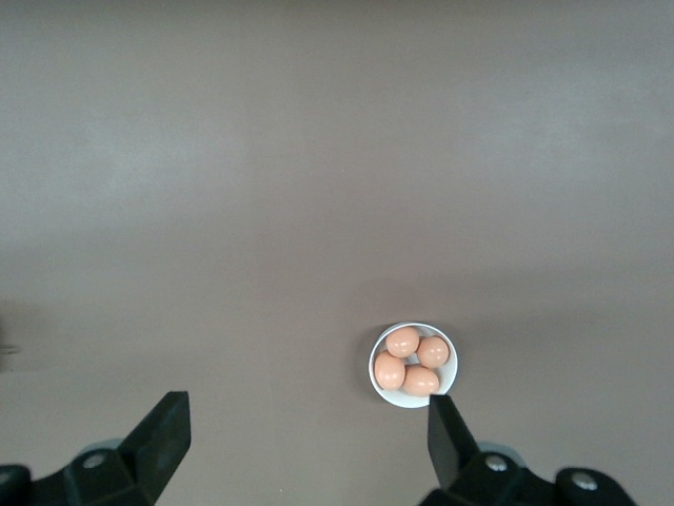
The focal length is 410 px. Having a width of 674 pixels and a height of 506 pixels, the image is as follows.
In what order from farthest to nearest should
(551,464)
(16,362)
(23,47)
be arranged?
(551,464), (16,362), (23,47)

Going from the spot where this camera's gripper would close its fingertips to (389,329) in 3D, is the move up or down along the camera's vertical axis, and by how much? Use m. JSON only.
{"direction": "down", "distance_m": 0.043}

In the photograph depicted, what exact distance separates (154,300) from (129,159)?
7.69 inches

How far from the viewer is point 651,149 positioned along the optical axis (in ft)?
1.83

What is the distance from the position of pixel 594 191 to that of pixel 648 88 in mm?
152

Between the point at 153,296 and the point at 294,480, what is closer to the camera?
the point at 153,296

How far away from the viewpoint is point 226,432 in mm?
600

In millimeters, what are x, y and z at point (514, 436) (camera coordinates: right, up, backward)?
(265, -276, -613)

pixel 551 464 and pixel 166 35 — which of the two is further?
pixel 551 464

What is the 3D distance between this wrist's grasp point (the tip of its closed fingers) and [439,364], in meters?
0.42

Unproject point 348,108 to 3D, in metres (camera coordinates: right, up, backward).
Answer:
(0.012, 0.195, -0.541)

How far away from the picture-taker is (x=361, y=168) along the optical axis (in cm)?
55.2

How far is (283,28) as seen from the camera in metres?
0.53

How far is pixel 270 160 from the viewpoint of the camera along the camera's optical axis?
21.56 inches

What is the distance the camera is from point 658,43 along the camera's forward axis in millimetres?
540

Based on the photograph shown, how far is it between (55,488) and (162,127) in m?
0.52

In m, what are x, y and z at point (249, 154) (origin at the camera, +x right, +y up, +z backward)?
(-0.121, 0.134, -0.546)

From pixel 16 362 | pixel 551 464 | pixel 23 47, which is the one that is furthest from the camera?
pixel 551 464

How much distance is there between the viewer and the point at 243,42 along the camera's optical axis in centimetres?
52.6

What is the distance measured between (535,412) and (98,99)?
758 mm

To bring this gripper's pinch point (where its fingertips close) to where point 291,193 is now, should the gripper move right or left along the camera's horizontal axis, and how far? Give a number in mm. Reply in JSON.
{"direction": "left", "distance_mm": 55}

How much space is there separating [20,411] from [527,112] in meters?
0.83

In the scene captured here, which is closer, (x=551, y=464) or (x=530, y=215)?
(x=530, y=215)

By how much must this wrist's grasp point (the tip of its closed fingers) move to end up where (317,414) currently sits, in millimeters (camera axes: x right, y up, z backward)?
(-21, -176, -436)

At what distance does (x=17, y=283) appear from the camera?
56.2 centimetres

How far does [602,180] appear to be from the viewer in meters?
0.56

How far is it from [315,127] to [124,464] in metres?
0.49
